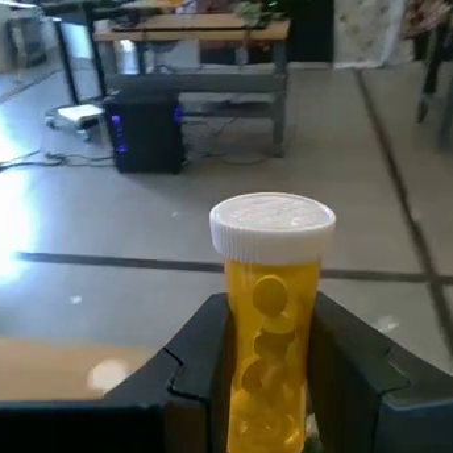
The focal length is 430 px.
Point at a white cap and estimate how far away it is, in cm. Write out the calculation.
Pixel: (270, 225)
Endpoints: (211, 228), (333, 228)
Span in pixels = 333 − 211 = 122 px
Physical span ≈ 2.5 cm
Distance from the camera = focal length × physical span ÷ span in pixels = 430 × 2.5 ÷ 122 = 8.8 cm
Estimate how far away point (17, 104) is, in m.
4.18
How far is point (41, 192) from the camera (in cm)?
280.2
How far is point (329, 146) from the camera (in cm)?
325.2
